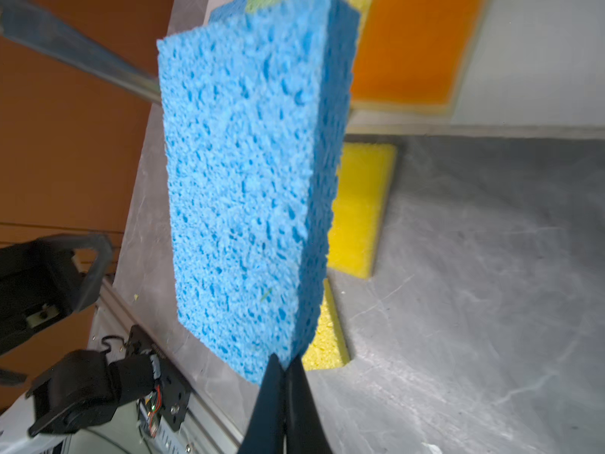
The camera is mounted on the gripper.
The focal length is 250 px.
Operator: I'd like the distance from the camera to the blue sponge at (249, 188). In mm, please.
Robot: approx. 81 mm
Operator: I'd like to know how much farther the spot at (3, 188) is than the spot at (67, 28) from where the camera is. In mm, please.
Robot: approx. 220 mm
Operator: From where this photo was taken, how far away is the spot at (476, 291) in mm?
Robot: approx. 204 mm
Operator: Tell me how far into the scene the spot at (200, 219) sits, measured from the camera. In mm, please.
Robot: approx. 97 mm
Operator: Would you say the spot at (276, 343) or the spot at (415, 180) is farther from the camera?
Robot: the spot at (415, 180)
